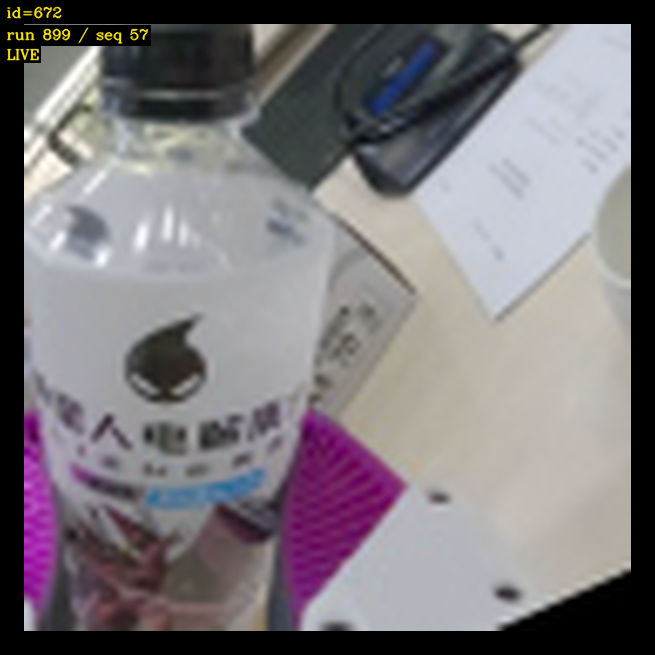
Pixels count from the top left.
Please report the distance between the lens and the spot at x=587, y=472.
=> 0.290 m
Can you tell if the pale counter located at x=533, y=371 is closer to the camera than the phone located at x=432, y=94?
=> yes
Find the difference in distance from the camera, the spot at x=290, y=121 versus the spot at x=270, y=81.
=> 0.589 m
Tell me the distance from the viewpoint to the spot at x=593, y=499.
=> 0.277 m
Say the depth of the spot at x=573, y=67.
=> 0.458 m
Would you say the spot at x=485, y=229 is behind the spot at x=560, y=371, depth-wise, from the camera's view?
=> yes
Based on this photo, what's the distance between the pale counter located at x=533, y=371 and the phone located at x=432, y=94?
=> 0.315 m
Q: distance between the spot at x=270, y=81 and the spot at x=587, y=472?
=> 1.530 m
